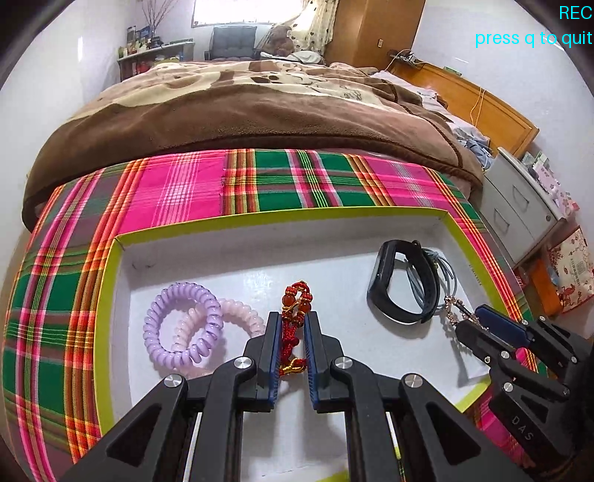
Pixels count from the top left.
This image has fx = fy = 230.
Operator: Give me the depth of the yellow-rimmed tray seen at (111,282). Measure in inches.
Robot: Roughly 4.0 in.
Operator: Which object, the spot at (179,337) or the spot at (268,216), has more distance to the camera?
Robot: The spot at (268,216).
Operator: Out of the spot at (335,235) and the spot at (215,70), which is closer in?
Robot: The spot at (335,235).
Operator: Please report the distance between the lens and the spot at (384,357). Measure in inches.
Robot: Roughly 5.0 in.
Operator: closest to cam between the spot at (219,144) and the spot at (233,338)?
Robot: The spot at (233,338).
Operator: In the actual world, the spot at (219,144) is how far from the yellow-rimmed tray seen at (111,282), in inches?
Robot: Roughly 17.7 in.
